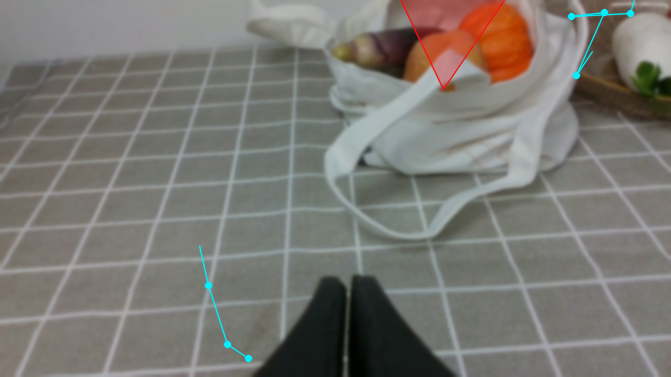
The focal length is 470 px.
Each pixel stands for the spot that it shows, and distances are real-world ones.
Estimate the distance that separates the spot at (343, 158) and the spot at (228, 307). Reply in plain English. Going straight from the spot at (343, 158) to the spot at (228, 307) covers 11.3 centimeters.
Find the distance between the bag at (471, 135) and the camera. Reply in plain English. The distance from the camera to the bag at (471, 135) is 33.9 centimeters.
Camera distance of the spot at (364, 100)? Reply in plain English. Seen from the camera, the spot at (364, 100) lies at a depth of 36.7 centimeters.
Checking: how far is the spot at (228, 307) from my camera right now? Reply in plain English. The depth at the spot at (228, 307) is 27.3 centimeters.
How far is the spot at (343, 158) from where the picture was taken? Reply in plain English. The distance between the lens and the spot at (343, 158) is 29.8 centimeters.
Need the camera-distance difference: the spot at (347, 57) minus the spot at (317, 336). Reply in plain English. From the viewpoint, the spot at (347, 57) is farther than the spot at (317, 336) by approximately 28.6 centimeters.
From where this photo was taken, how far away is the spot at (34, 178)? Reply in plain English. Relative to the camera, the spot at (34, 178) sits at a depth of 36.6 centimeters.
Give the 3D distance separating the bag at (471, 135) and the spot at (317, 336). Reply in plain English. As the crow flies, the bag at (471, 135) to the spot at (317, 336) is 28.1 centimeters.
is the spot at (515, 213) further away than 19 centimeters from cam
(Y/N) Y.
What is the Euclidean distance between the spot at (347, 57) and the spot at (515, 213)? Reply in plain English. From the spot at (347, 57) to the spot at (515, 213) it is 17.3 centimeters.
